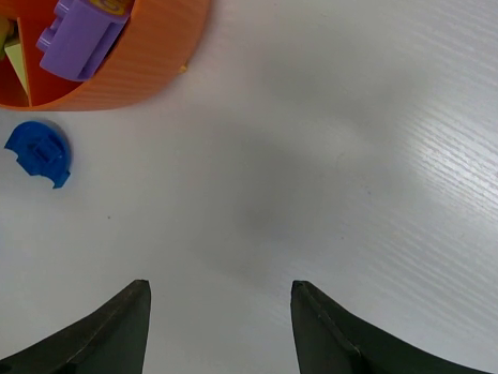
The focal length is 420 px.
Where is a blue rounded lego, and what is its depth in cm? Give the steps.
Location: (42, 148)
Endpoints: (17, 126), (67, 176)
Apparent span = √((67 - 17)² + (176 - 126)²) = 71 px
Real span ≈ 5.1 cm
Depth = focal length · real span / apparent span = 420 · 5.1 / 71 = 30.2 cm
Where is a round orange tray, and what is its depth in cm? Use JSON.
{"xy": [161, 35], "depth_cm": 20.5}
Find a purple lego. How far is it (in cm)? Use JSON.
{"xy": [92, 13], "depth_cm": 15.8}
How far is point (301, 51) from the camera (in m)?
0.247
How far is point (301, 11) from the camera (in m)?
0.242
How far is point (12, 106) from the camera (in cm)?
21.1
